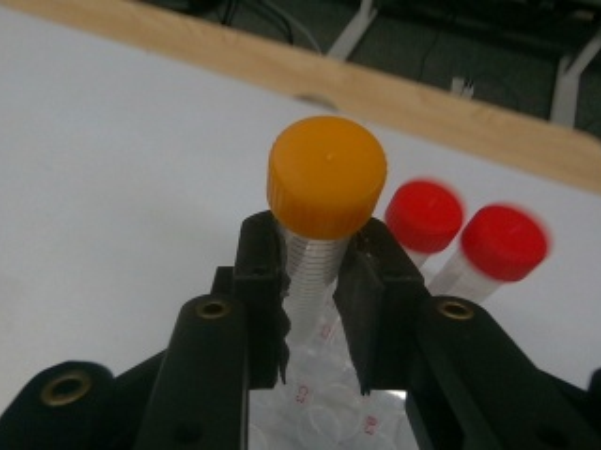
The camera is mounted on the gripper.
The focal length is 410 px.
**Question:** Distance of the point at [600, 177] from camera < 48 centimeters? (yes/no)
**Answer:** Yes.

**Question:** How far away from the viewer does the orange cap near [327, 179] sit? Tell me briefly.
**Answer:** Looks like 5.6 centimeters.

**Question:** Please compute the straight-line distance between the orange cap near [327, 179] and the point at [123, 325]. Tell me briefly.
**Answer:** The distance is about 19.6 centimeters.

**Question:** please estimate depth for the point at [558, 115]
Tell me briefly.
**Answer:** It's about 131.1 centimeters away.

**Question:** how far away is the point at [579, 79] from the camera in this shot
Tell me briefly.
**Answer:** Around 147.9 centimeters.

